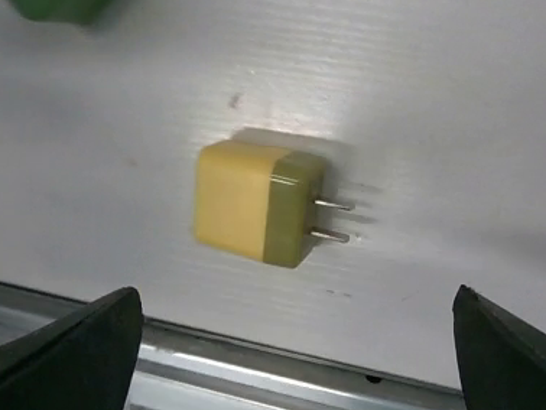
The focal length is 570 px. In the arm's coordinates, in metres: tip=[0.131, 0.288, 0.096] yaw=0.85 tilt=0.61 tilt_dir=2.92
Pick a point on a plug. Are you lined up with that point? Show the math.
Plug: pixel (260, 202)
Spot straight below the gripper: (371, 214)
Offset right in the picture: about -0.035 m
Offset up in the picture: about 0.009 m
Picture right, in the arm's axes = (cos(yaw), sin(yaw)) = (cos(0.85), sin(0.85)) = (0.660, 0.751)
Picture up, in the arm's axes = (-sin(yaw), cos(yaw)) = (-0.751, 0.660)
Move = offset right * picture right + offset up * picture up = -0.035 * (0.660, 0.751) + 0.009 * (-0.751, 0.660) = (-0.030, -0.020) m
Target = tip + move = (0.131, 0.288) + (-0.030, -0.020) = (0.101, 0.268) m
Length of the move = sqrt((-0.030)^2 + (-0.020)^2) = 0.036 m
Lined up (within 0.02 m)? 0.036 >= 0.02, so no
